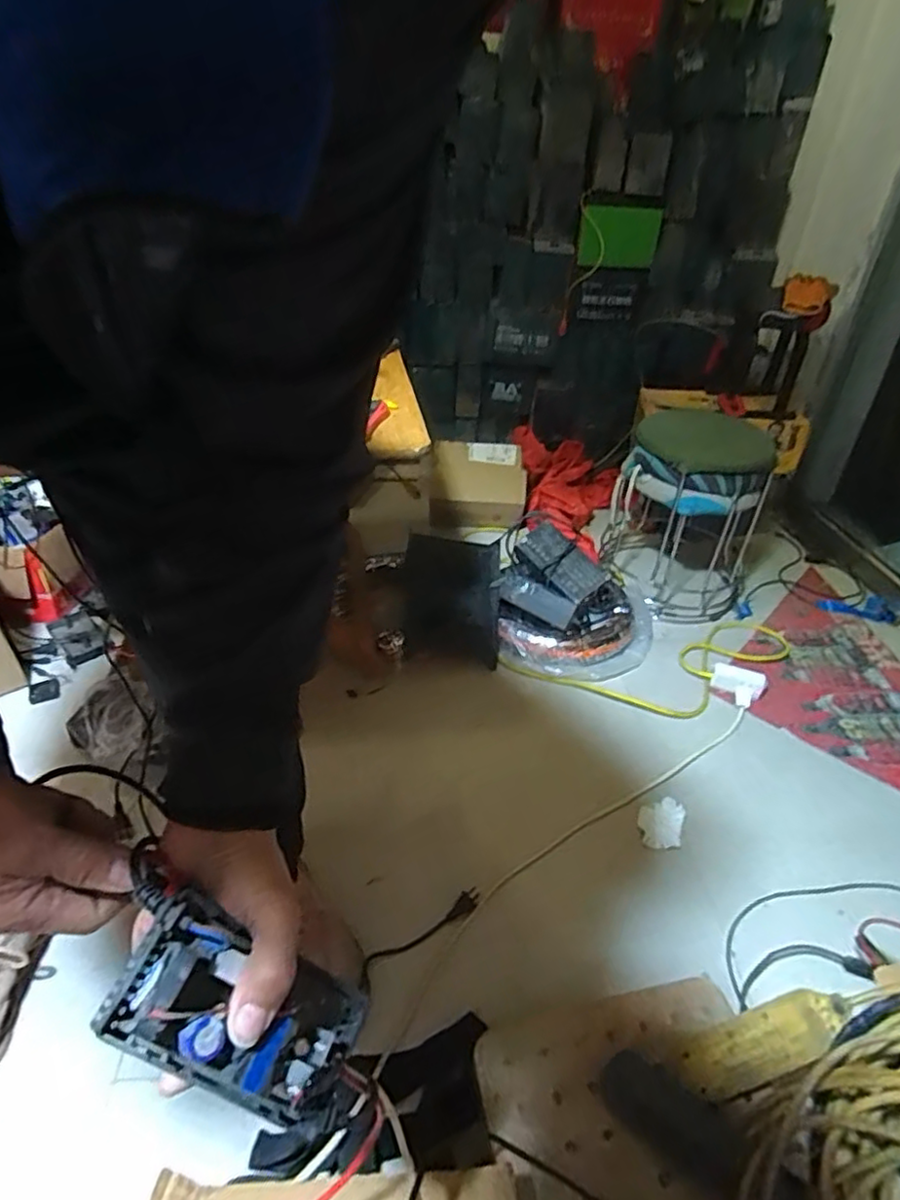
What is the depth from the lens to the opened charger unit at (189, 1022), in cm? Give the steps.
Opposite edges: (131, 956), (346, 1057)
Real size across the line of sight ≈ 12.5 cm
Size in pixels = √((346 − 131)² + (1057 − 956)²) = 238 px
Focal length ≈ 630 px
Distance = focal length × real size ÷ size in pixels = 630 × 12.5 ÷ 238 = 33.1 cm
